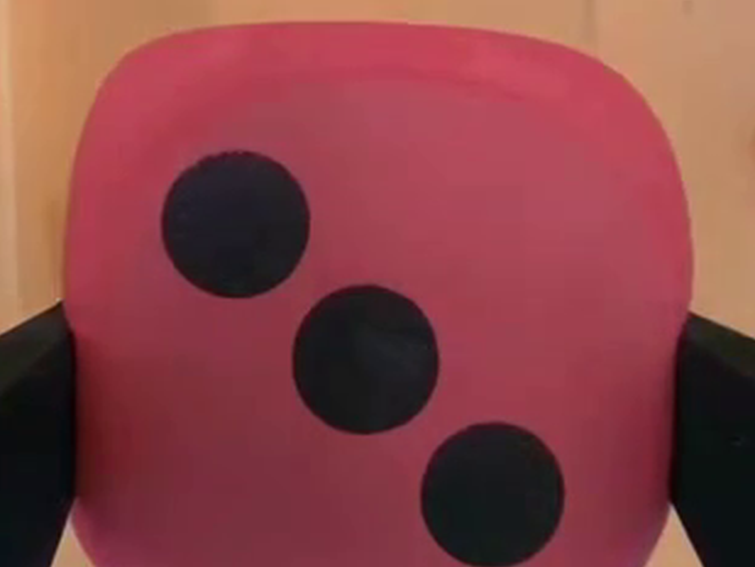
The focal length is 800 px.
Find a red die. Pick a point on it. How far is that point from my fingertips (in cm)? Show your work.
Where the fingertips would meet: at (369, 331), depth ≈ 10.9 cm
Red die: at (377, 314), depth ≈ 9.0 cm
Forward = object depth - fingertip depth = 9.0 - 10.9 = -1.9 cm
Right of the fingertips ≈ -0.1 cm
Down from the fingertips ≈ -0.5 cm
Total distance = √(forward² + right² + down²) = √((-1.9)² + (-0.1)² + (-0.5)²) = 2.0 cm
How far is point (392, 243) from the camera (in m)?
0.09
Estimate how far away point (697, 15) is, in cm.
18.4
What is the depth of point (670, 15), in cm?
18.4
